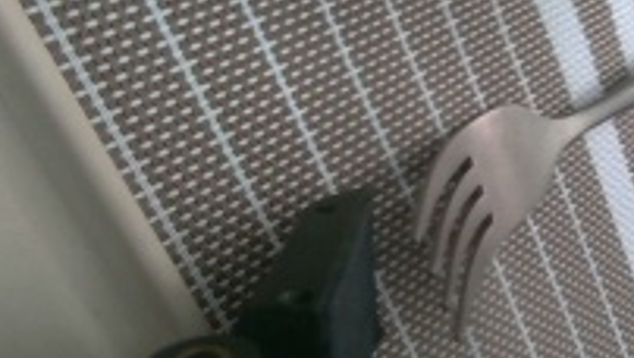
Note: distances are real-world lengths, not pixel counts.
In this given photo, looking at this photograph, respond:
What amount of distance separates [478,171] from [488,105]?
14 millimetres

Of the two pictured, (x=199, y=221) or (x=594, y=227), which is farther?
(x=594, y=227)

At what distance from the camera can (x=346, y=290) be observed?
76mm

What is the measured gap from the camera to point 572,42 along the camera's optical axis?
14.3cm

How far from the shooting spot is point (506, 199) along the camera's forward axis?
0.428 ft

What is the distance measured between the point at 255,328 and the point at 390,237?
0.170 feet

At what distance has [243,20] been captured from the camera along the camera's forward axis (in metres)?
0.105

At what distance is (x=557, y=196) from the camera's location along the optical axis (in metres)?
0.140

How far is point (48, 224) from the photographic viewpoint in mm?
88

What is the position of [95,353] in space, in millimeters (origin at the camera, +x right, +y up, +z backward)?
(-27, -22, -91)

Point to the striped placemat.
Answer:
[262,32]

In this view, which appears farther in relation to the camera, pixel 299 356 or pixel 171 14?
pixel 171 14

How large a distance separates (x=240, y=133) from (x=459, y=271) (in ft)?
0.161

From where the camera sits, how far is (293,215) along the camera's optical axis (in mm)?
109

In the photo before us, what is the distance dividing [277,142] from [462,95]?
0.130ft

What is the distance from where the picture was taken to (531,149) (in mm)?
134

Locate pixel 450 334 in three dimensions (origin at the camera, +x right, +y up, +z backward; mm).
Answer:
(25, -29, -125)

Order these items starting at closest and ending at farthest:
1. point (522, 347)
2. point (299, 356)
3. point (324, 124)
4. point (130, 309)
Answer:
point (299, 356) < point (130, 309) < point (324, 124) < point (522, 347)
